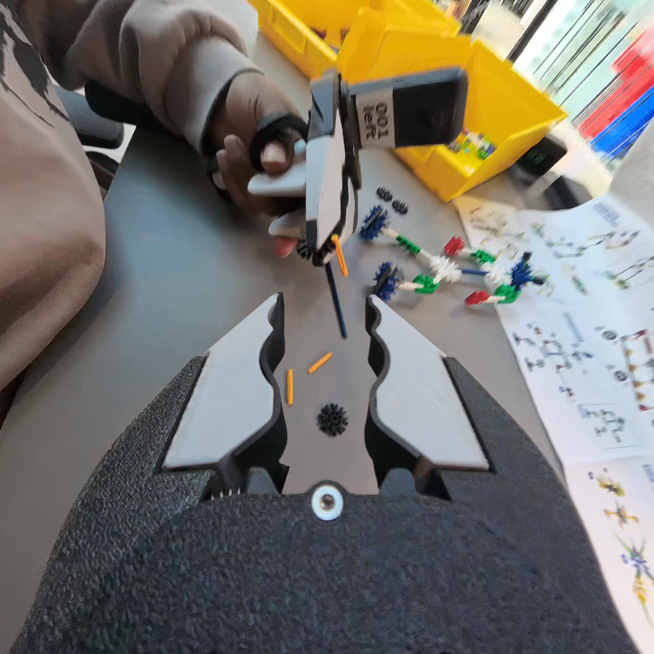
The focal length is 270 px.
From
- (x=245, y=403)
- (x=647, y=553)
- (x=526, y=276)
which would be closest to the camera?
(x=245, y=403)

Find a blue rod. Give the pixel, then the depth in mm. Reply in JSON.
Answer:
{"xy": [336, 304], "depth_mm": 252}

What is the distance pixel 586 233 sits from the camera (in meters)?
0.44

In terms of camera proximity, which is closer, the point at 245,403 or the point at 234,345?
the point at 245,403

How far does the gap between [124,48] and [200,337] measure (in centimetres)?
23.3

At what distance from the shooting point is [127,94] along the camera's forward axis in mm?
247

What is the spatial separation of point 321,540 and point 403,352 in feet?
0.20

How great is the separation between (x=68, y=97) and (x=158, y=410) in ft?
1.57

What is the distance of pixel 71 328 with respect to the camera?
0.578 feet

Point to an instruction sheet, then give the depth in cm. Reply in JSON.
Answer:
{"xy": [584, 389], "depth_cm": 31.5}

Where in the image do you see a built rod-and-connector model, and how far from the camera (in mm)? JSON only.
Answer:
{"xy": [442, 263], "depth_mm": 314}

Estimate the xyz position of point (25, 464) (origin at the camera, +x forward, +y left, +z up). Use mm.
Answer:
(142, 156, -71)

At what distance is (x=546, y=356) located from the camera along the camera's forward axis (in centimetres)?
32.1

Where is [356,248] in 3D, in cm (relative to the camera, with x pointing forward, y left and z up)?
(29.8, -3.2, 8.5)

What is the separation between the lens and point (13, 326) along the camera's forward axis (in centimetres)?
14.6

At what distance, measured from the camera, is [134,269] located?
0.21 meters

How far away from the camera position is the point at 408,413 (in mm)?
74

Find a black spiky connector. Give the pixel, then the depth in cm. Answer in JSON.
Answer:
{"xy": [332, 419], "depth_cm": 20.5}

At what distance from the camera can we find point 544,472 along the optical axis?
0.200 feet

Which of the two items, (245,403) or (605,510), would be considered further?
(605,510)
